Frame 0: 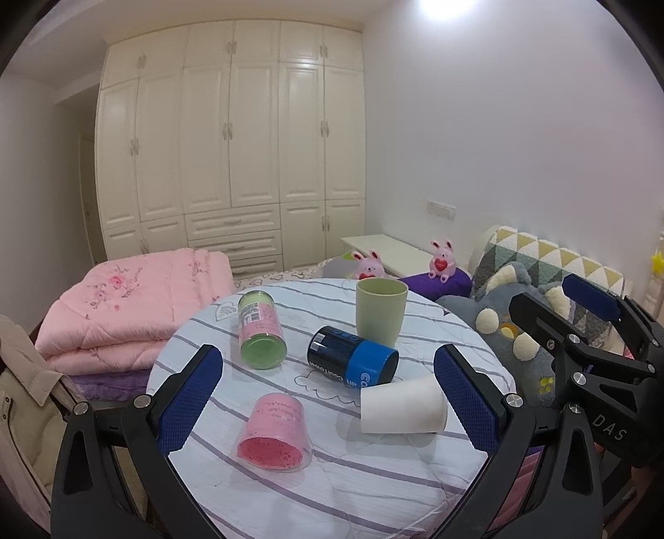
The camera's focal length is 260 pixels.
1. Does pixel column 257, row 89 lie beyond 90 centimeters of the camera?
yes
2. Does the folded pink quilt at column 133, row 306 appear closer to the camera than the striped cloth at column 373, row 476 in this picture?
no
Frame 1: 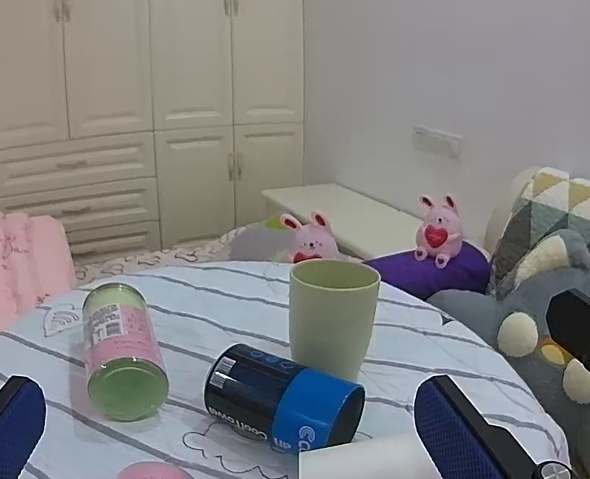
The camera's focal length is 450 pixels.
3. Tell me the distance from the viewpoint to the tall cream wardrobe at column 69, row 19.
Its depth is about 161.7 centimeters.
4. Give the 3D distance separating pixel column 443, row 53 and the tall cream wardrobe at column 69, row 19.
154.1 centimeters or so.
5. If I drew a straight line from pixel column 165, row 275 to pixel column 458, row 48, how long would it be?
124.8 centimeters
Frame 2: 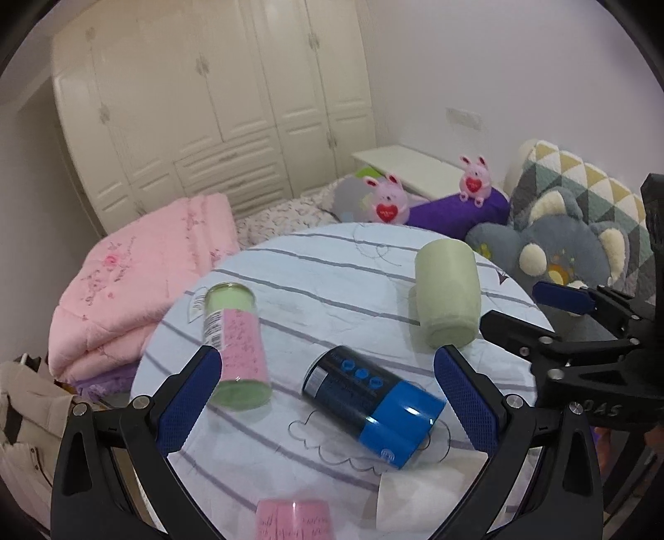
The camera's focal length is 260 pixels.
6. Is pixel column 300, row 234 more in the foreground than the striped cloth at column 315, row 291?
no
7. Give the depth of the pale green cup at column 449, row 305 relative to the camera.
The pale green cup at column 449, row 305 sits about 22.0 centimeters away.
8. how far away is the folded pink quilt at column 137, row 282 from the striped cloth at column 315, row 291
My estimate is 75.3 centimeters.
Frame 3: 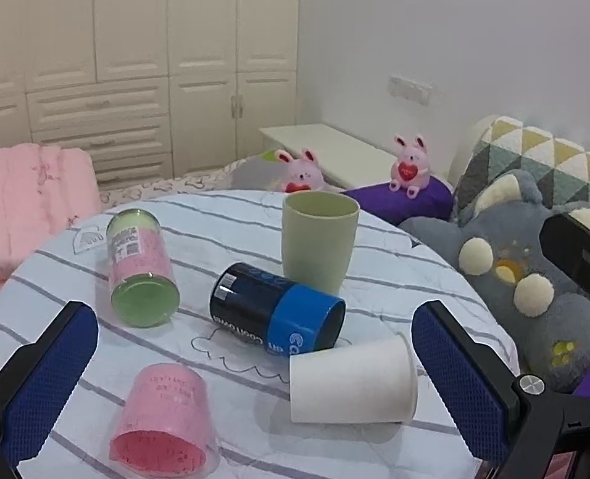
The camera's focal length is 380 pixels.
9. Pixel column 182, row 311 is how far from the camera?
It's about 37.1 centimeters away.
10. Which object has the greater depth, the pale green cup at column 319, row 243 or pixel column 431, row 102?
The more distant is pixel column 431, row 102.
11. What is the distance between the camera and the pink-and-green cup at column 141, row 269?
It's about 32.4 centimeters away.
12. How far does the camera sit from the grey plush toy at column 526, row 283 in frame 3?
Somewhere near 71.9 centimeters.
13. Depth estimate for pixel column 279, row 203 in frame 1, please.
Looks like 181.4 centimeters.
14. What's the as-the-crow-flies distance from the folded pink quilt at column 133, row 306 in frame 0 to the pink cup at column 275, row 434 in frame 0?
90.2 centimeters or so.
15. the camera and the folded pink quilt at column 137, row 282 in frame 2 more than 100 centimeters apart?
no
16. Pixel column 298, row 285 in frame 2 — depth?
35.6 centimeters from the camera.
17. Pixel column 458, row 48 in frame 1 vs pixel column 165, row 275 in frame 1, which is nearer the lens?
Looks like pixel column 165, row 275 in frame 1.
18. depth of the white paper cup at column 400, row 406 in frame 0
The white paper cup at column 400, row 406 in frame 0 sits about 22.1 centimeters away.
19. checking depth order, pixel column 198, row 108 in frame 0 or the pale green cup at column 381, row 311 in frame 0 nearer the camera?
The pale green cup at column 381, row 311 in frame 0 is in front.
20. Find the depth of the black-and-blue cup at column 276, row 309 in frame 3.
Looks like 30.8 centimeters.
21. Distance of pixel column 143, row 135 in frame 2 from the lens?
I'd estimate 126.3 centimeters.
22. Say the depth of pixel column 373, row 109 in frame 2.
Somewhere near 172.4 centimeters.
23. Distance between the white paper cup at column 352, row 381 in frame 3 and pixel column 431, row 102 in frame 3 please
I'd say 136.7 centimeters.
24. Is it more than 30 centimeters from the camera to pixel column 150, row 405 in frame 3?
no
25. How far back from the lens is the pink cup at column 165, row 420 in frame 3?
Somewhere near 19.8 centimeters.
